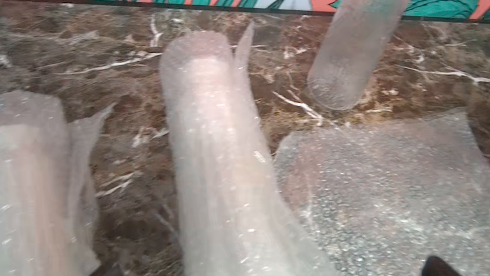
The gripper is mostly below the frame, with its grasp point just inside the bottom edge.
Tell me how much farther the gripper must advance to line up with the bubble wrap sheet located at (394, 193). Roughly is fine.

0.22 m

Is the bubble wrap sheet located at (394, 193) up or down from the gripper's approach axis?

Down

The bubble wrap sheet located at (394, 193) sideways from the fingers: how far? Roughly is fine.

Right: 0.15 m

